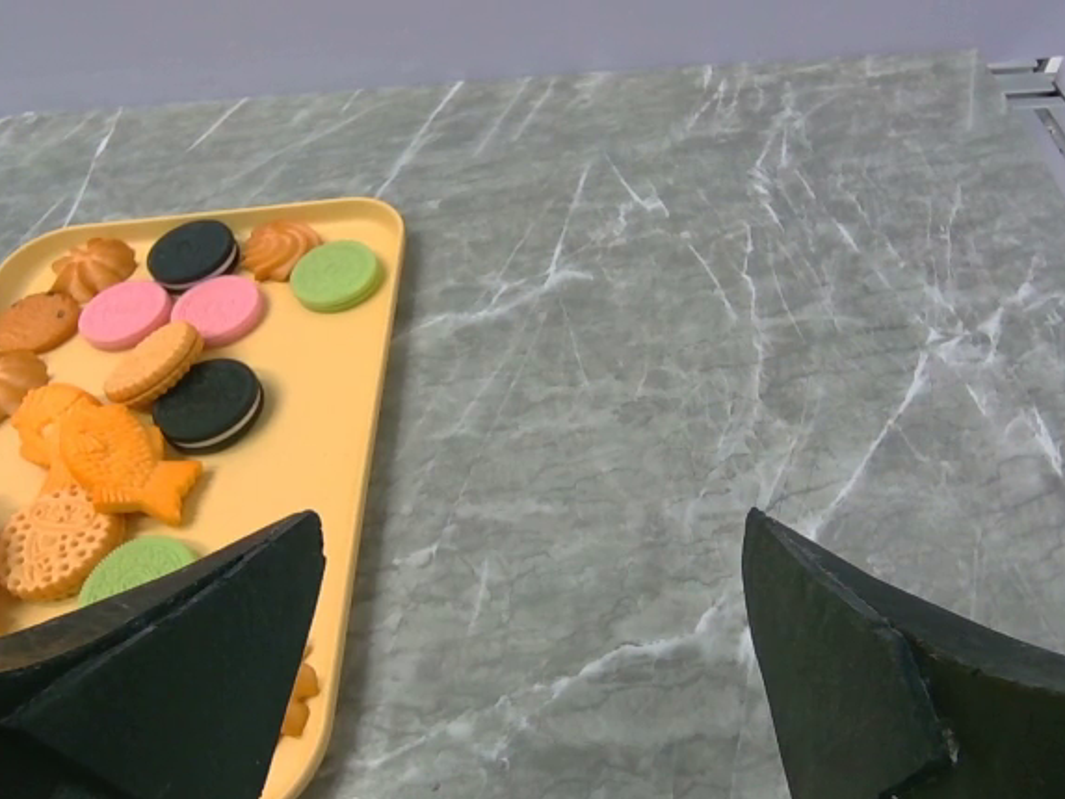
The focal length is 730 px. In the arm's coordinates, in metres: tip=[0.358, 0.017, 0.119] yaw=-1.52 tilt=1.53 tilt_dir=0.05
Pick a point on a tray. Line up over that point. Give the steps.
Tray: pixel (326, 446)
Spot straight below the gripper: (577, 704)
Error right in the picture ≈ -0.103 m
Error up in the picture ≈ 0.107 m
Picture right, in the arm's axes = (cos(yaw), sin(yaw)) = (cos(-1.52), sin(-1.52)) = (0.051, -0.999)
Picture up, in the arm's axes = (-sin(yaw), cos(yaw)) = (0.999, 0.051)
Move = error right × picture right + error up × picture up = -0.103 × (0.051, -0.999) + 0.107 × (0.999, 0.051) = (0.102, 0.108) m
Goal = tip + move = (0.358, 0.017) + (0.102, 0.108) = (0.460, 0.125) m
Length of the move = √(0.102² + 0.108²) = 0.149 m
Lined up to begin with (within 0.02 m)? 0.149 ≥ 0.02, so no
